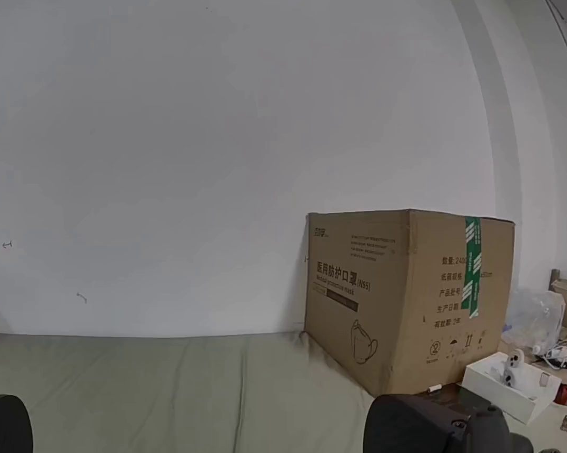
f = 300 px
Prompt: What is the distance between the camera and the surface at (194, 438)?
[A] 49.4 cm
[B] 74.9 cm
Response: A

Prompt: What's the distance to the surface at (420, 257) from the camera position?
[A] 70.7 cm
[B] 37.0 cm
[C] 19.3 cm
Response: A

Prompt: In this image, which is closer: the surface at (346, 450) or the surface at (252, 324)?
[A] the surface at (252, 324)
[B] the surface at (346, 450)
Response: B

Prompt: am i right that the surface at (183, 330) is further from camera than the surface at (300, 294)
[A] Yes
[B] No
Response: B

